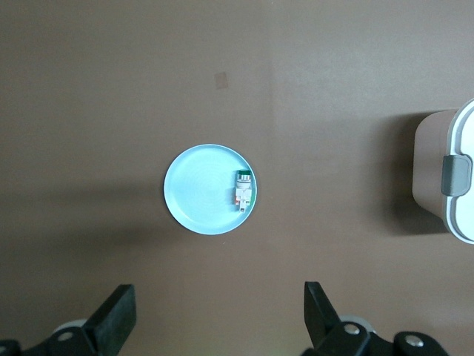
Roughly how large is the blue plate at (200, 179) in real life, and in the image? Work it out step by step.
Real size ≈ 18.5 cm
Edges: (177, 157), (242, 222)
Size in the image = sqrt((242 - 177)^2 + (222 - 157)^2) = 92 px
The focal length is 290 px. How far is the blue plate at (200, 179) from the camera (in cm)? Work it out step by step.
Depth = focal length * real size / size in the image = 290 * 18.5 / 92 = 58.3 cm
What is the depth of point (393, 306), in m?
0.65
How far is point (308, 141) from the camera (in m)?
0.57
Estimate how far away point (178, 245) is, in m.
0.61
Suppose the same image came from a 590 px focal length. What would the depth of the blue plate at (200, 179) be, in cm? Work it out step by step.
Depth = focal length * real size / size in the image = 590 * 18.5 / 92 = 118.6 cm
